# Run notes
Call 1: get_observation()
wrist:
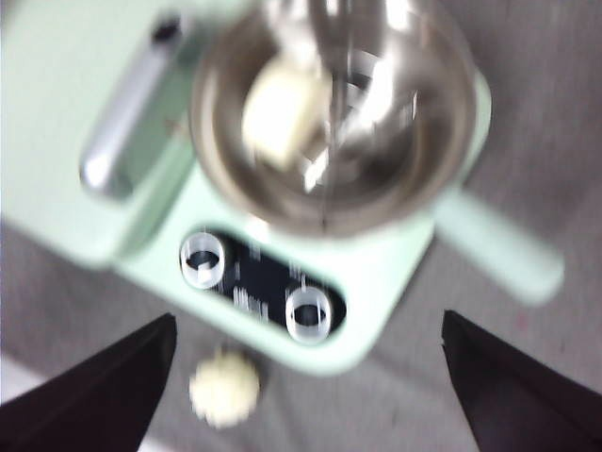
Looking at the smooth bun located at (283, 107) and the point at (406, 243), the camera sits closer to the smooth bun located at (283, 107).
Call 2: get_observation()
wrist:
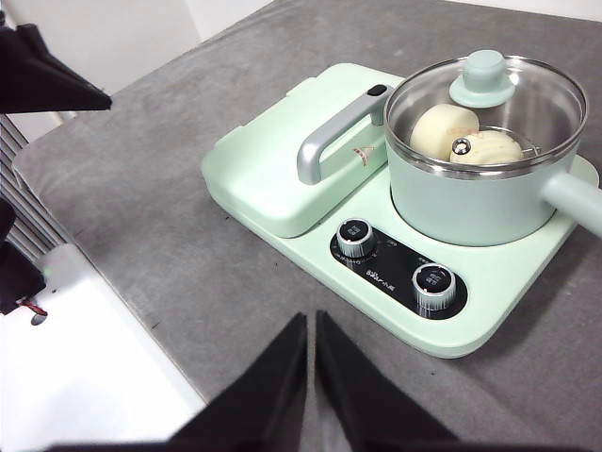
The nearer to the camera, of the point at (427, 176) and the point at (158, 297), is the point at (427, 176).
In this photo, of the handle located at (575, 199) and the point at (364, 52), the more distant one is the point at (364, 52).
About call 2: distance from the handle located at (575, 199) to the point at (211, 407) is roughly 0.32 metres
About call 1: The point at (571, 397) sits 0.08 metres from the camera.
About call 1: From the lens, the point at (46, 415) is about 0.07 metres away.
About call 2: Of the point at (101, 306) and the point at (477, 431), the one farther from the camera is the point at (101, 306).
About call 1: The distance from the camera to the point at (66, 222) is 0.30 metres.
